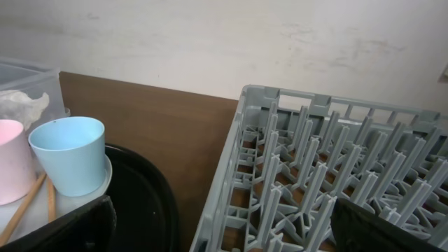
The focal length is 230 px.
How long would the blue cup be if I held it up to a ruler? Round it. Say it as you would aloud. ten centimetres
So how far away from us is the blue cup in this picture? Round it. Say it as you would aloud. twenty-four centimetres
